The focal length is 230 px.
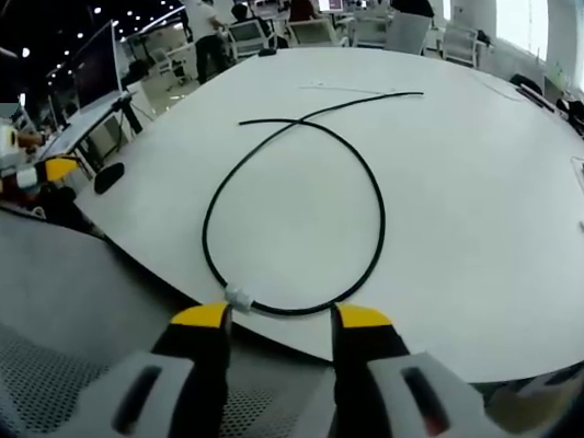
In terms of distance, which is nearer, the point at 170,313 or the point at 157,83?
the point at 170,313

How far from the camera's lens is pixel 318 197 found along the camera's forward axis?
0.303 meters

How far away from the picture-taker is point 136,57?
3.559m

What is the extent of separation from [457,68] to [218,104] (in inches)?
38.80

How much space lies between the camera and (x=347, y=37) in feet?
6.280

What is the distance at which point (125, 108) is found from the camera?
58.3 cm

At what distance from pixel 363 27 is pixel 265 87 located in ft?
9.404

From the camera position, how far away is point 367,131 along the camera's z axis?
15.00 inches

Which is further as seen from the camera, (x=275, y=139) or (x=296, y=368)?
(x=275, y=139)

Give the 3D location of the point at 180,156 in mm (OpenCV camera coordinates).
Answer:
(-235, -130, 431)

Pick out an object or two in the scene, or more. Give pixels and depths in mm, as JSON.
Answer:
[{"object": "small pale gland", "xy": [238, 297], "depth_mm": 216}]

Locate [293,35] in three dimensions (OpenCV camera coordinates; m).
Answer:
(0.029, -1.867, 1.808)

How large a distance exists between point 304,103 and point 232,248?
38.3 cm

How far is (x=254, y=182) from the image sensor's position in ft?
1.117

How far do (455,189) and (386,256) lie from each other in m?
0.161

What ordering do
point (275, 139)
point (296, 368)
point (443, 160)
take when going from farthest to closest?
point (275, 139) → point (443, 160) → point (296, 368)

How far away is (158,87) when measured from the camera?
3885 mm

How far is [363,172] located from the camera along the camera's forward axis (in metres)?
0.319
